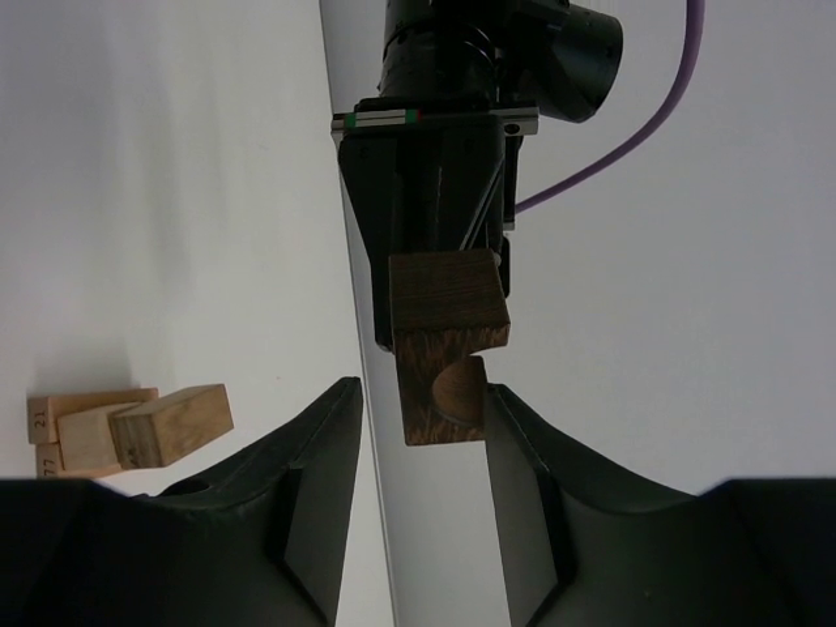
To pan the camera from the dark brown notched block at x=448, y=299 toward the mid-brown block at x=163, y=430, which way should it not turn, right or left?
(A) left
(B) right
(B) right
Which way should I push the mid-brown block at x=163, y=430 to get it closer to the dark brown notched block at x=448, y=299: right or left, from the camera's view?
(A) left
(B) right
(B) right
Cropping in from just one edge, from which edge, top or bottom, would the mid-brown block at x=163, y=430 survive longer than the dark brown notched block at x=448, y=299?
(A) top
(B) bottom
(A) top
